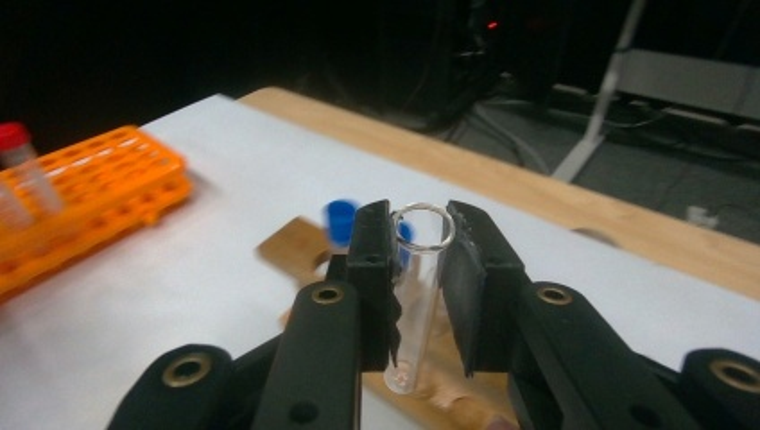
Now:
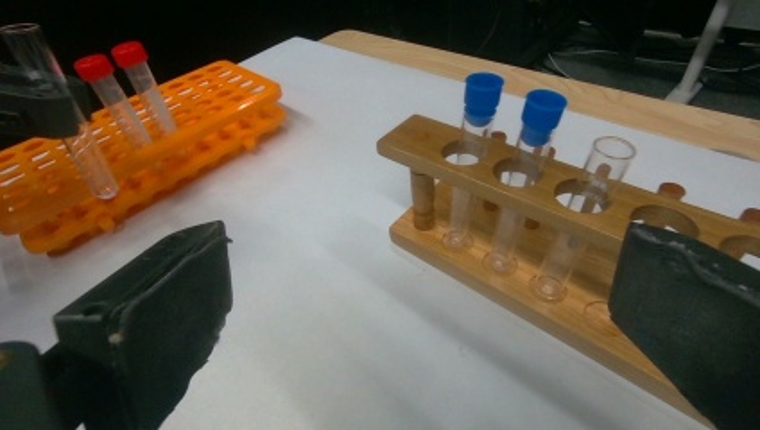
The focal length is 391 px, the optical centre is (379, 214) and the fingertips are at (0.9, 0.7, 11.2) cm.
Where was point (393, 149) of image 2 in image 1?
[270, 256]
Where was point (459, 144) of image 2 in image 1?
[329, 255]
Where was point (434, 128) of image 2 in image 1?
[311, 235]
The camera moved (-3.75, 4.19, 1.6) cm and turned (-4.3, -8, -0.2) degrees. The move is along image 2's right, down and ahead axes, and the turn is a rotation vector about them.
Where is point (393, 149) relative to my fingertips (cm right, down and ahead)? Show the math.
In image 1: (270, 256)
Lens distortion: small
With the camera's turn undone = (270, 256) rotated by (4.3, 8, 0.2) degrees = (327, 225)
Parallax in y = 225 − 149 = 76 px
Pixels from centre = 225 − 214 = 11 px
Depth = (focal length × move down − pixels from centre × move ahead) ÷ parallax = (391 × 4.19 − 11 × 1.6) ÷ 76 = (1638.29 − 17.6) ÷ 76 = 1620.69 ÷ 76 = 21.3 cm
Right of the camera = (x − centre x) × depth ÷ focal length = (393 − 379) × 21.3 ÷ 391 = 0.8 cm
Down from the camera = (y − centre y) × depth ÷ focal length = (149 − 214) × 21.3 ÷ 391 = -3.5 cm
Offset = (right, down, depth) − fingertips = (0.8, -3.5, 21.3) − (0.9, 0.7, 11.2) = (-0.1, -4.2, 10.1) cm
Between the fingers? no
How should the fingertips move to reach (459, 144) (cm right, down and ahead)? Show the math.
In image 1: (329, 255)
Lens distortion: small
With the camera's turn undone = (329, 255) rotated by (4.3, 8, 0.2) degrees = (384, 225)
Parallax in y = 225 − 144 = 81 px
Pixels from centre = 225 − 214 = 11 px
Depth = (focal length × move down − pixels from centre × move ahead) ÷ parallax = (391 × 4.19 − 11 × 1.6) ÷ 81 = (1638.29 − 17.6) ÷ 81 = 1620.69 ÷ 81 = 20.0 cm
Right of the camera = (x − centre x) × depth ÷ focal length = (459 − 379) × 20.0 ÷ 391 = 4.1 cm
Down from the camera = (y − centre y) × depth ÷ focal length = (144 − 214) × 20.0 ÷ 391 = -3.6 cm
Offset = (right, down, depth) − fingertips = (4.1, -3.6, 20.0) − (0.9, 0.7, 11.2) = (3.2, -4.3, 8.8) cm
Between the fingers? no
